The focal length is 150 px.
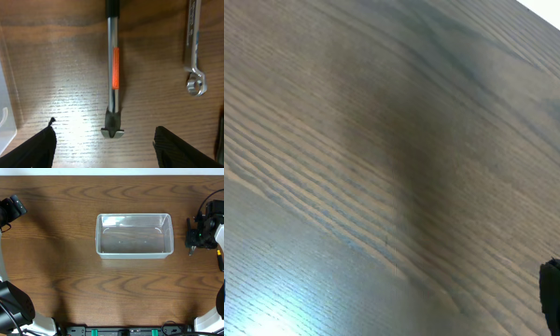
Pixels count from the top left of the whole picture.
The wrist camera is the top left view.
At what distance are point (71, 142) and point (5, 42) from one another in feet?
0.44

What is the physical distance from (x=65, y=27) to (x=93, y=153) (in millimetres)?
150

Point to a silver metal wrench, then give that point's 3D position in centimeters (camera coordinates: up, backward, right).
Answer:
(194, 51), at (2.9, -14.1, 7.5)

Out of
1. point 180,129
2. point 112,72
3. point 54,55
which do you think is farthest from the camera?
point 180,129

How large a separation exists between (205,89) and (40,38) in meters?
0.17

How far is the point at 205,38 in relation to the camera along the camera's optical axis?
151mm

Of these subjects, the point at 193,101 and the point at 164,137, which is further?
the point at 193,101

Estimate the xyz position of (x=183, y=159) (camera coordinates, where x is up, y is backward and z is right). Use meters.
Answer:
(-0.032, -0.065, 0.030)

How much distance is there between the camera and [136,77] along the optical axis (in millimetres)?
161

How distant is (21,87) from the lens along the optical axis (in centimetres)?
16.0

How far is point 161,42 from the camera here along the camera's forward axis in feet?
0.50

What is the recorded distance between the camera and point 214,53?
0.16m

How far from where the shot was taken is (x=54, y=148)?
95 millimetres

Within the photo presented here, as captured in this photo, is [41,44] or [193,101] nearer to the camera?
[41,44]

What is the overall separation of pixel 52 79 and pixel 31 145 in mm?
101

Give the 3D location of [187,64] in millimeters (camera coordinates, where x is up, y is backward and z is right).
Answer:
(19, -152, 74)

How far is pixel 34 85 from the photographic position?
0.16 m

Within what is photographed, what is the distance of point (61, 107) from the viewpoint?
6.62 inches
